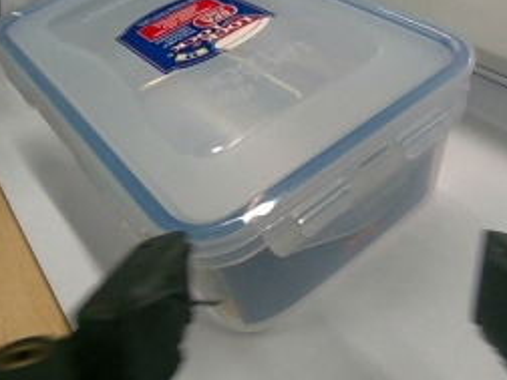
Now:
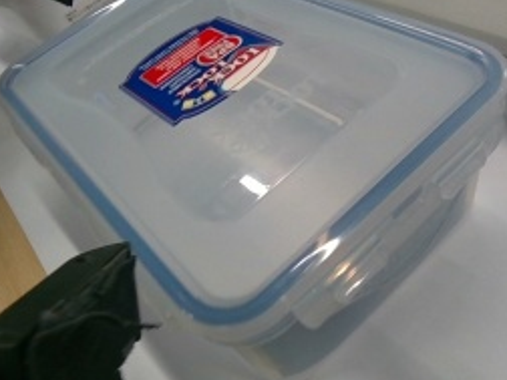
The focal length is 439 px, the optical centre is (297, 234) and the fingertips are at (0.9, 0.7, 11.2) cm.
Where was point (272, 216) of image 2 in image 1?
[247, 156]
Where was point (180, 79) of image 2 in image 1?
[175, 36]
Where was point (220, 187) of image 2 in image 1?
[202, 128]
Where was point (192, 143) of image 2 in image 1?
[180, 90]
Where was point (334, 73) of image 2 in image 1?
[320, 43]
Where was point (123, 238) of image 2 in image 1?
[108, 165]
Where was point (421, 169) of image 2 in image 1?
[389, 127]
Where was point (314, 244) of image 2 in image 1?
[285, 179]
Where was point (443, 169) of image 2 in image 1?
[408, 130]
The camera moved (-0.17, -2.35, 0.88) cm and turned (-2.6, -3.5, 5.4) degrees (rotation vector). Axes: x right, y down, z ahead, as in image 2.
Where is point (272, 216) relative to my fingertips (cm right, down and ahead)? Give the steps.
In image 1: (247, 156)
Lens distortion: small
Corrected for the turn = (247, 156) rotated by (2.6, 3.5, -5.4) degrees = (266, 140)
Disparity in y = 140 - 216 = -76 px
Pixels from centre = 140 - 234 = -94 px
Depth = (focal length * move down - pixels from centre * move ahead) / disparity = (439 * (-2.35) - (-94) * 0.88) / (-76) = (-1031.65 - (-82.72)) / (-76) = -948.93 / (-76) = 12.5 cm
Right of the camera = (x - centre x) * depth / focal length = (272 - 297) * 12.5 / 439 = -0.7 cm
Down from the camera = (y - centre y) * depth / focal length = (216 - 234) * 12.5 / 439 = -0.5 cm
From the fingertips = (right, down, depth) - fingertips = (-0.7, -0.5, 12.5) - (0.9, 0.7, 11.2) = (-1.6, -1.2, 1.3) cm
Between the fingers? no
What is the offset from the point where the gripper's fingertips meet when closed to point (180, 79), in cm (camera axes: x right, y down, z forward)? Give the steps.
In image 1: (175, 36)
Lens distortion: small
Corrected for the turn = (175, 36) rotated by (2.6, 3.5, -5.4) degrees = (182, 26)
Disparity in y = 26 - 79 = -53 px
Pixels from centre = 26 - 234 = -208 px
Depth = (focal length * move down - pixels from centre * move ahead) / disparity = (439 * (-2.35) - (-208) * 0.88) / (-53) = (-1031.65 - (-183.04)) / (-53) = -848.61 / (-53) = 16.0 cm
Right of the camera = (x - centre x) * depth / focal length = (180 - 297) * 16.0 / 439 = -4.3 cm
Down from the camera = (y - centre y) * depth / focal length = (79 - 234) * 16.0 / 439 = -5.6 cm
From the fingertips = (right, down, depth) - fingertips = (-4.3, -5.6, 16.0) - (0.9, 0.7, 11.2) = (-5.2, -6.3, 4.8) cm
Between the fingers? no
